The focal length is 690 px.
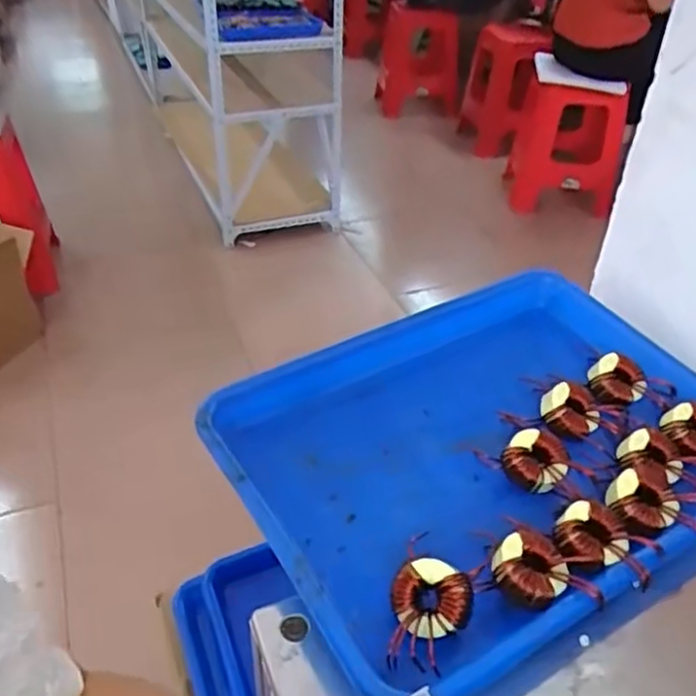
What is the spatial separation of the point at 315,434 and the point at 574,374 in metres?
0.207

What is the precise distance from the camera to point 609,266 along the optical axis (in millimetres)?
633

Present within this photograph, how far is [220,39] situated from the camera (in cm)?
234.6

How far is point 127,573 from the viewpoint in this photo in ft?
5.498

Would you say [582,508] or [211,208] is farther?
[211,208]

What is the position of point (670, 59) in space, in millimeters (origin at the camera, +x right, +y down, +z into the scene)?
(243, -218, 519)

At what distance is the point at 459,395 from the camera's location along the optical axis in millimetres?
523

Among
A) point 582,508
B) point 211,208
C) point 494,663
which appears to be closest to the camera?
point 494,663

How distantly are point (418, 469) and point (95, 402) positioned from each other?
1.508 m

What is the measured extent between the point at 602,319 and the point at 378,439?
0.227 metres

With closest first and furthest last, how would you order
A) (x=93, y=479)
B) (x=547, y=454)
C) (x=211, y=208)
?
(x=547, y=454), (x=93, y=479), (x=211, y=208)

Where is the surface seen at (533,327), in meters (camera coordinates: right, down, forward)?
(0.154, -0.017, 0.569)

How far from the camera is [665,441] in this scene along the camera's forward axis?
465 mm

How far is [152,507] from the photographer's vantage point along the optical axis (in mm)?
1728

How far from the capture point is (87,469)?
5.735ft

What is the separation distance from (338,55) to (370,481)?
7.586 feet

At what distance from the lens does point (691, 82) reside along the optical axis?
504mm

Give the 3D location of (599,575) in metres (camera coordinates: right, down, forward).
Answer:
(0.138, 0.125, 0.377)

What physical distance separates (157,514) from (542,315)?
4.548 ft

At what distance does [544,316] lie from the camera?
577mm

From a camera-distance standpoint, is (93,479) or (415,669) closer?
(415,669)

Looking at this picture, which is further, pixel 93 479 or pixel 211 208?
pixel 211 208

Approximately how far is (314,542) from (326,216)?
100.27 inches
